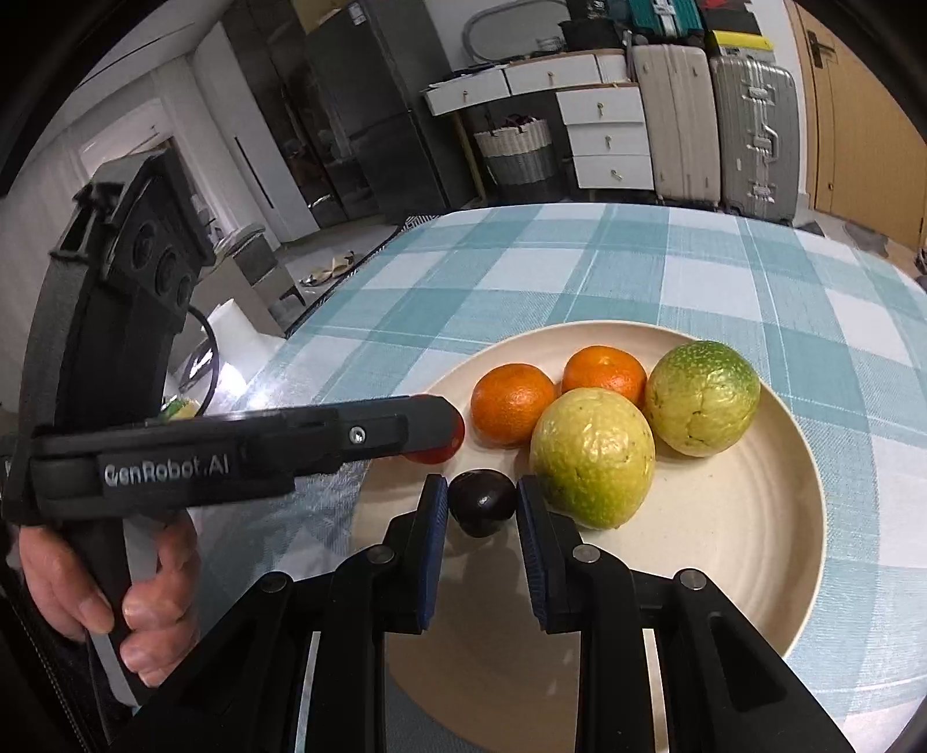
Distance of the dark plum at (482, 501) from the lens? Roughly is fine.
12 cm
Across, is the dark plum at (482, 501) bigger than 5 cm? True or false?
false
